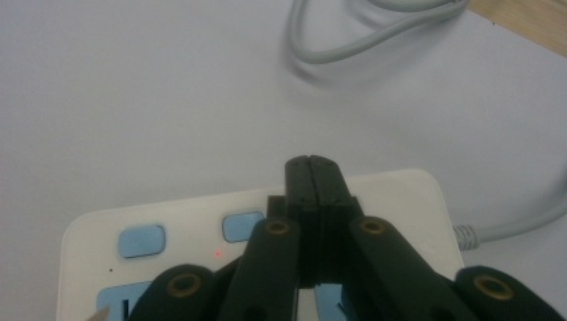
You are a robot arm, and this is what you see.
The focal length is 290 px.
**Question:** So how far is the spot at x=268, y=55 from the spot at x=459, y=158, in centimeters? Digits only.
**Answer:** 13.3

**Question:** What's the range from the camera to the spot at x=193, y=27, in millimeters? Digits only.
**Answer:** 186

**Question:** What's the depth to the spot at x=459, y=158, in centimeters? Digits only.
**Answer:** 17.3

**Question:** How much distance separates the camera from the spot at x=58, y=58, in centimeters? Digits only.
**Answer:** 17.3

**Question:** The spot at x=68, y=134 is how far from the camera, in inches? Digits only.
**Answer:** 6.3

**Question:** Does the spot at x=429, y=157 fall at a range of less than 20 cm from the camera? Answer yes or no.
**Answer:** yes

